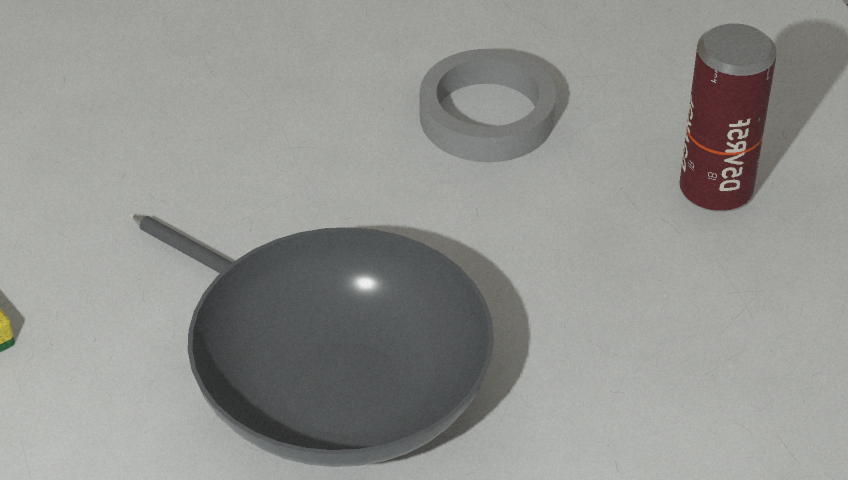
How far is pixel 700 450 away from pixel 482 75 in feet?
1.244

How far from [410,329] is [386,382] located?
0.044 m

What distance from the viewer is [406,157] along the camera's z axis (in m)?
1.421

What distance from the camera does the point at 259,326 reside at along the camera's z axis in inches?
50.39

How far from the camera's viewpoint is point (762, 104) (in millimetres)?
1315

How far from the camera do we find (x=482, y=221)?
54.08 inches

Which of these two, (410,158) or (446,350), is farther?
(410,158)

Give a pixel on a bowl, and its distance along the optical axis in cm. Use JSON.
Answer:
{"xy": [340, 345], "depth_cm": 128.4}

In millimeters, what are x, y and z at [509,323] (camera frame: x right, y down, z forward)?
(57, 56, 1304)

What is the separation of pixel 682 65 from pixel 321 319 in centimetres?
38.3

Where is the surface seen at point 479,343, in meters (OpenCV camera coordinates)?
(0.035, 0.066, 1.241)

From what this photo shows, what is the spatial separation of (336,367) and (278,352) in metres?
0.040

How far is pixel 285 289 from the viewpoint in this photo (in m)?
1.293

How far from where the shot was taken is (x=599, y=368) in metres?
1.276

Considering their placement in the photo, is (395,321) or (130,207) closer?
(395,321)

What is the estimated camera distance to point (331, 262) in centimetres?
129.9

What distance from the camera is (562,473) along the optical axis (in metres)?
1.214
